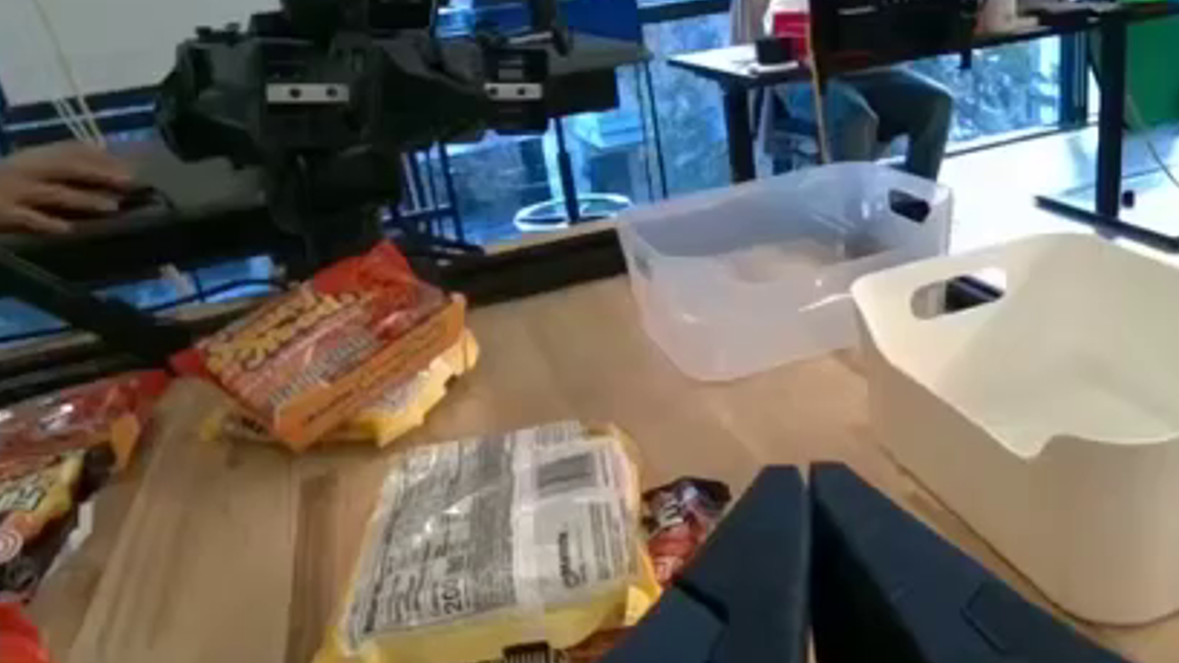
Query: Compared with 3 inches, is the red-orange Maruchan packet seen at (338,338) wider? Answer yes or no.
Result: Yes
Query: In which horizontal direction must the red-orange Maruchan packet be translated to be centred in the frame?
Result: Right
